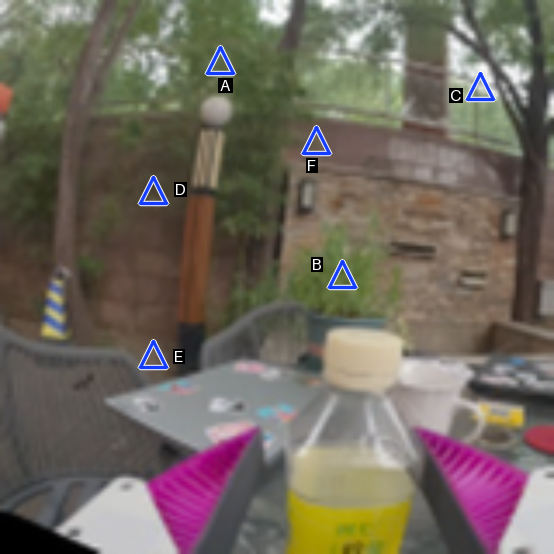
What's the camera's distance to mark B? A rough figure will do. 0.6m
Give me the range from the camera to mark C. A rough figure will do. 3.3m
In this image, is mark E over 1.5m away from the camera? yes
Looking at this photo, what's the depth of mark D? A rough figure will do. 3.0m
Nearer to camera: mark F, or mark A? mark A
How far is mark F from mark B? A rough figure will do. 3.0m
